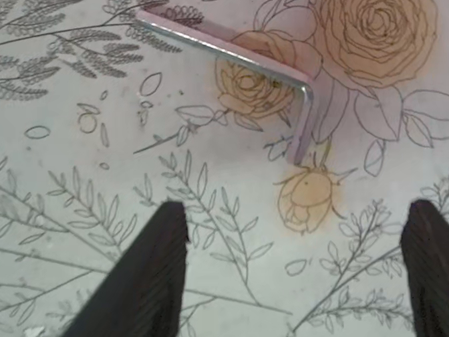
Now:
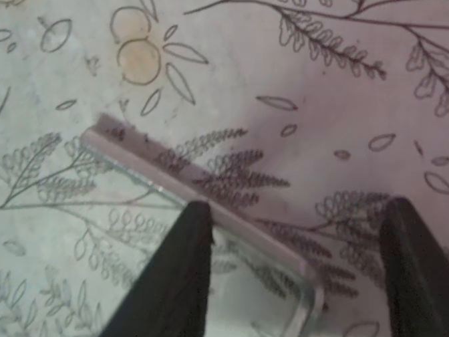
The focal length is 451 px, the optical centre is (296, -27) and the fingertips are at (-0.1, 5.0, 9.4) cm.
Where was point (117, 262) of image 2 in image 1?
out of view
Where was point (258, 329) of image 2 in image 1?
[83, 106]
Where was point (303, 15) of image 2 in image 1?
out of view
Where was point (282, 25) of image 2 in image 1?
out of view
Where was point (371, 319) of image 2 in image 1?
[156, 71]
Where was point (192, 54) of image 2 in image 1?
out of view
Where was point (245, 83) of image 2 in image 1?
out of view
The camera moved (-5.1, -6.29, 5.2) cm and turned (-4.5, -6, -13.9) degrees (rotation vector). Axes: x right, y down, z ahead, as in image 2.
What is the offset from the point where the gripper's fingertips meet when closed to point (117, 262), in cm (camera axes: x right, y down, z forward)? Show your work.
In image 1: out of view, so can't triangulate
Depth by eye: about 10.6 cm
Right of the camera: about -4.2 cm
Down from the camera: about 6.4 cm
From the fingertips = (right, down, depth) - fingertips = (-4.2, 6.4, 10.6) - (-0.1, 5.0, 9.4) = (-4.1, 1.4, 1.2) cm
Would the fingertips close on that exact spot? maybe
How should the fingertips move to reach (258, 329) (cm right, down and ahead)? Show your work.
In image 1: (83, 106)
Lens distortion: small
Corrected for the turn = (83, 106) rotated by (4.5, 6, 13.9) degrees = (121, 18)
Disparity in y = 18 - 329 = -311 px
Pixels from centre = 18 - (-27) = 45 px
Depth = (focal length * move down - pixels from centre * move ahead) / disparity = (451 * (-6.29) - 45 * 5.2) / (-311) = (-2836.79 - 234) / (-311) = -3070.79 / (-311) = 9.9 cm
Right of the camera: about -0.8 cm
Down from the camera: about 7.3 cm
From the fingertips = (right, down, depth) - fingertips = (-0.8, 7.3, 9.9) - (-0.1, 5.0, 9.4) = (-0.7, 2.3, 0.5) cm
Would the fingertips close on that exact spot? no
